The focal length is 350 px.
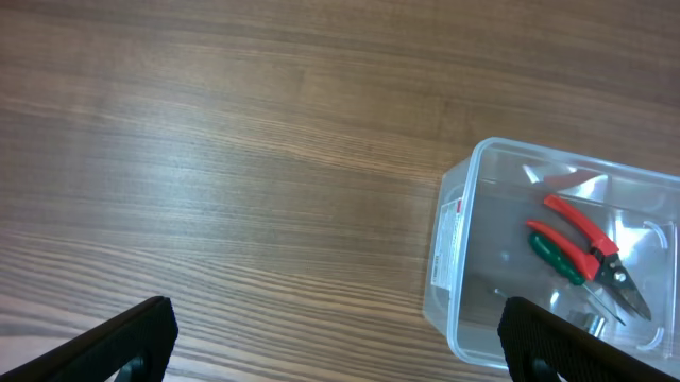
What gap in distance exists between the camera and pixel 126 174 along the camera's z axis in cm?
35.1

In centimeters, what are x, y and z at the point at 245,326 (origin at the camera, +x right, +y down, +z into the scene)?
(-9.5, 13.4, 34.2)

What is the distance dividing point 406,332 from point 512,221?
0.17m

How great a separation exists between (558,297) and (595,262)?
0.178 feet

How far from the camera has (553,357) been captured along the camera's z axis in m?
0.07

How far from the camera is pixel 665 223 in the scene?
400 mm

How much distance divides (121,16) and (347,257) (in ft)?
1.18

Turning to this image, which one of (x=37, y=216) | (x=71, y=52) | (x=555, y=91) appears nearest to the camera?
(x=37, y=216)

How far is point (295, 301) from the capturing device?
0.35 m

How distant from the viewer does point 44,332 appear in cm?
32.5

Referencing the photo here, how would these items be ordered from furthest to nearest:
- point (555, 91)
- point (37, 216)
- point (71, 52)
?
point (555, 91) > point (71, 52) > point (37, 216)

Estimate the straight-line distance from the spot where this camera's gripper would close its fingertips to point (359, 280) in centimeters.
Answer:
27.1

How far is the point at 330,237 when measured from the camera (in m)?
0.36

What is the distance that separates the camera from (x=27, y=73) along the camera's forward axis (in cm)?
35.6

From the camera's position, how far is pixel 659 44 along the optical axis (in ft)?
1.42

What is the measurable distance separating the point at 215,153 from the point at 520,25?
391mm

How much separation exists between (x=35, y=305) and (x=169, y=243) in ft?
0.44

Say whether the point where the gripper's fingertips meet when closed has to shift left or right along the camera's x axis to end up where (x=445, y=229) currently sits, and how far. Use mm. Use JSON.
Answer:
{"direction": "right", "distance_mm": 99}

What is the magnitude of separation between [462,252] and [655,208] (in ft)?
1.00

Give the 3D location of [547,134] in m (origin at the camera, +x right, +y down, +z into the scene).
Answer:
(0.242, -0.068, 0.401)

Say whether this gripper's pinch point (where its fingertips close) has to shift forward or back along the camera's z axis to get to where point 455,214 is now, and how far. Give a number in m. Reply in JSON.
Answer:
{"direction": "forward", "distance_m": 0.209}

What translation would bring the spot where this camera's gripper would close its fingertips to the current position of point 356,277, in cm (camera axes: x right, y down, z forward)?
(1.7, 5.5, 26.4)

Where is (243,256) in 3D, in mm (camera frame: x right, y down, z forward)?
(-99, 65, 351)

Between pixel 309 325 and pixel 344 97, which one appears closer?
pixel 309 325

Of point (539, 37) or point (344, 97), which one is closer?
point (344, 97)

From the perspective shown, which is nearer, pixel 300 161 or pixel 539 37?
pixel 300 161

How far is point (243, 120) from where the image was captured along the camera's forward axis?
371mm
